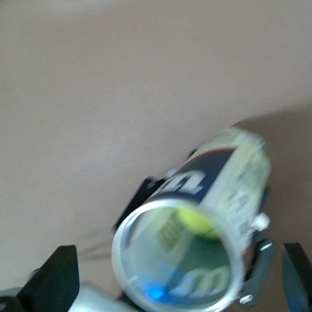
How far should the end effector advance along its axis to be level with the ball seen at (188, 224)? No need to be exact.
103 mm ahead.
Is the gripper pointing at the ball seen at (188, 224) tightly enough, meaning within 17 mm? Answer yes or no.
No
